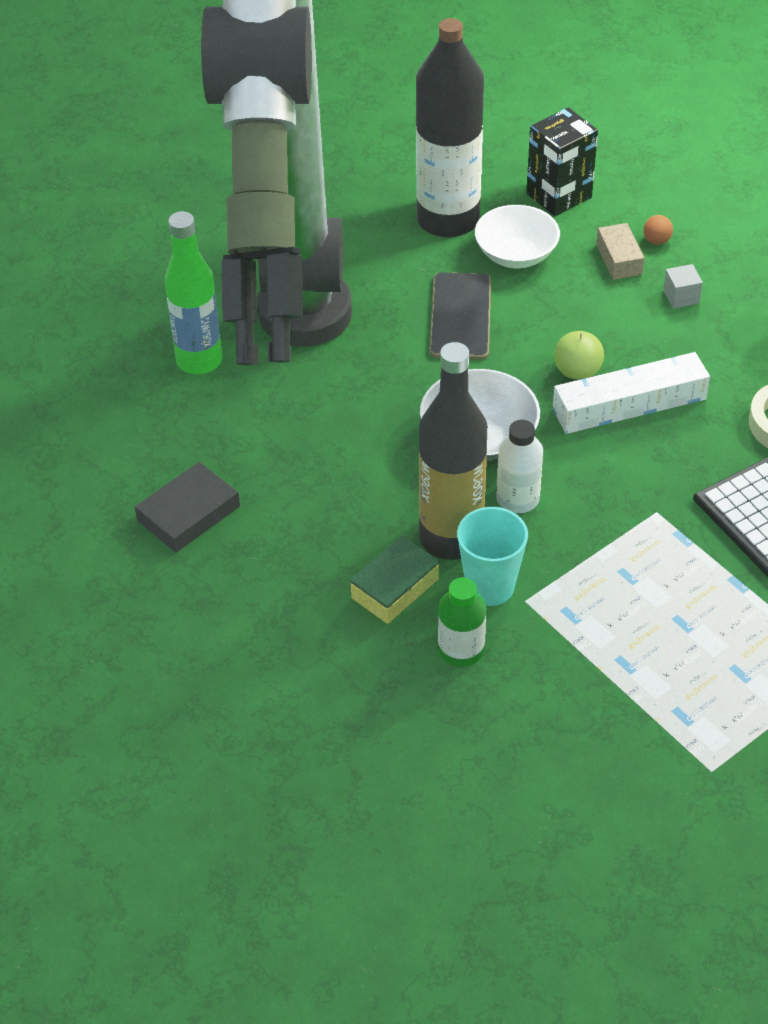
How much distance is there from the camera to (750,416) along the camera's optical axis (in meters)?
2.246

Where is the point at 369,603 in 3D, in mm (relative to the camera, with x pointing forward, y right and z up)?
(2062, -16, -104)

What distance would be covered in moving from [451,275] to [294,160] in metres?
0.380

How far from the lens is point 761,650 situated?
6.662 feet

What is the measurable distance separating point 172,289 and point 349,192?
1.415ft

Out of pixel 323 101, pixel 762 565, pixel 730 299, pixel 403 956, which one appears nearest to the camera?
pixel 403 956

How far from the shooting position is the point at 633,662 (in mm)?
2023

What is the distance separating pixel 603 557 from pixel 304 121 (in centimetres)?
60.9

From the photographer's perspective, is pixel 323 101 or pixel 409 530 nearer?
pixel 409 530

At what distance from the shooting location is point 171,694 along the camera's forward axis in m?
2.004

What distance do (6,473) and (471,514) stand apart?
59.1 cm

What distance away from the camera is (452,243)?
2485 millimetres

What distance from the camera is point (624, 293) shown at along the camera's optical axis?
2414 millimetres

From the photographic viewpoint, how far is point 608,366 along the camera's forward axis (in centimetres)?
232.6

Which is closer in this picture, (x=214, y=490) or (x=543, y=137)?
(x=214, y=490)

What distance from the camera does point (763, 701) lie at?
198.6cm

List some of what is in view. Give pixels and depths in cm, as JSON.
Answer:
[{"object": "cup", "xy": [496, 544], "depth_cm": 208.2}, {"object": "cube", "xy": [682, 286], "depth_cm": 236.7}]

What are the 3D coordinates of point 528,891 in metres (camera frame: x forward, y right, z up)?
(1.840, 0.146, -0.384)
